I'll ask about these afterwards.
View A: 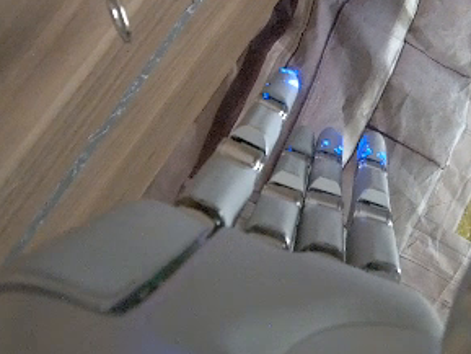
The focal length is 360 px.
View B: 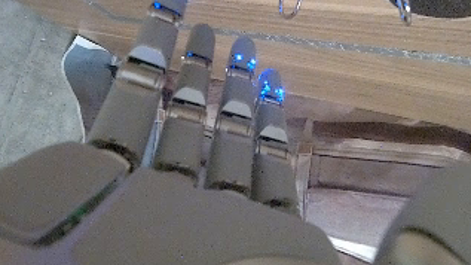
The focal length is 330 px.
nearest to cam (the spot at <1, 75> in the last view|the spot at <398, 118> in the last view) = The spot at <398, 118> in the last view
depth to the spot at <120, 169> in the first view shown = 44.8 cm
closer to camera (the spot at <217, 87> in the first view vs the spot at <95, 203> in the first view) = The spot at <95, 203> in the first view
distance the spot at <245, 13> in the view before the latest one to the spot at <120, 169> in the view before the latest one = 22.7 cm
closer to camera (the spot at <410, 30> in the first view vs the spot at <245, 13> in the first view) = The spot at <245, 13> in the first view
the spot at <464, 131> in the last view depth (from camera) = 50.1 cm
